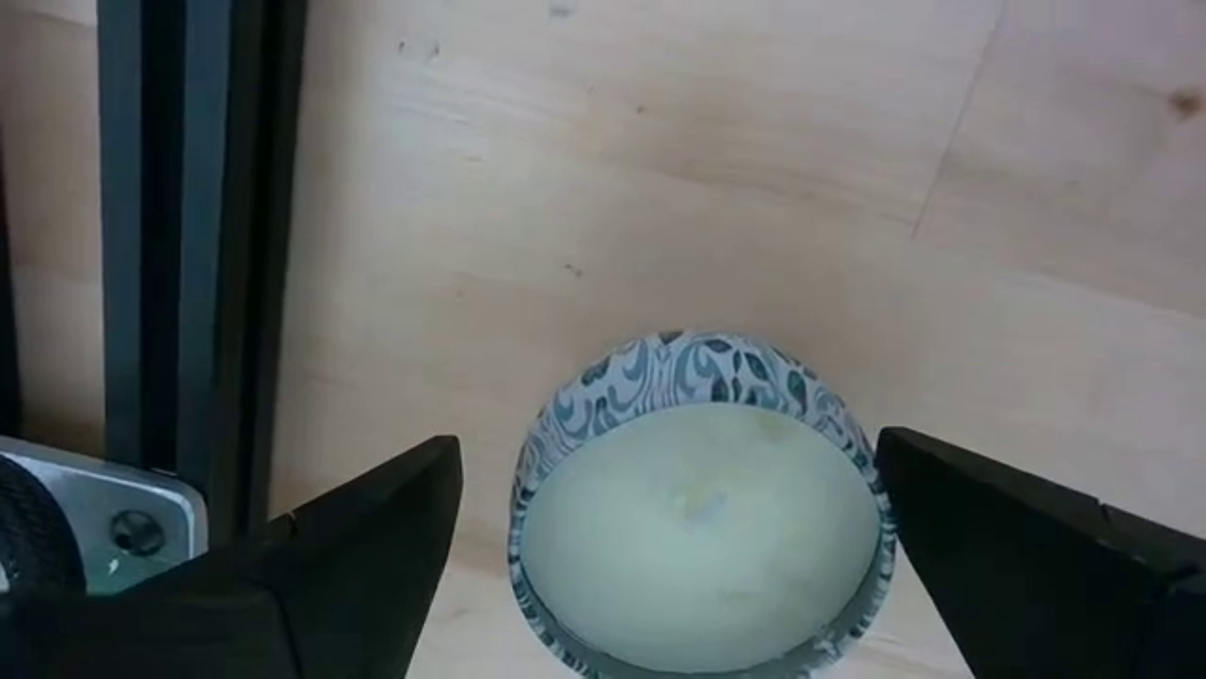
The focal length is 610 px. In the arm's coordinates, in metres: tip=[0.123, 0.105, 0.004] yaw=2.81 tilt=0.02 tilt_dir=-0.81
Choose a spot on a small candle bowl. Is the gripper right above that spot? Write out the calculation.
Small candle bowl: pixel (675, 374)
Going straight down, the gripper lands at: (664, 452)
Error right in the picture: about 0.000 m
Error up in the picture: about 0.021 m
Picture right, in the arm's axes = (cos(yaw), sin(yaw)) = (cos(2.81), sin(2.81)) = (-0.946, 0.326)
Picture up, in the arm's axes = (-sin(yaw), cos(yaw)) = (-0.326, -0.946)
Move = error right * picture right + error up * picture up = 0.000 * (-0.946, 0.326) + 0.021 * (-0.326, -0.946) = (-0.007, -0.020) m
Goal = tip + move = (0.123, 0.105) + (-0.007, -0.020) = (0.116, 0.085) m
Distance to move = sqrt((-0.007)^2 + (-0.020)^2) = 0.021 m
Lined up (within 0.02 m)? 0.021 >= 0.02, so no
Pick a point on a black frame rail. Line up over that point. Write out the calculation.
Black frame rail: pixel (198, 55)
Going straight down, the gripper lands at: (664, 452)
Error right in the picture: about -0.074 m
Error up in the picture: about 0.067 m
Picture right, in the arm's axes = (cos(yaw), sin(yaw)) = (cos(2.81), sin(2.81)) = (-0.946, 0.326)
Picture up, in the arm's axes = (-sin(yaw), cos(yaw)) = (-0.326, -0.946)
Move = error right * picture right + error up * picture up = -0.074 * (-0.946, 0.326) + 0.067 * (-0.326, -0.946) = (0.048, -0.088) m
Goal = tip + move = (0.123, 0.105) + (0.048, -0.088) = (0.171, 0.017) m
Distance to move = sqrt(0.048^2 + (-0.088)^2) = 0.100 m
Lined up to begin with (within 0.02 m)? 0.100 >= 0.02, so no
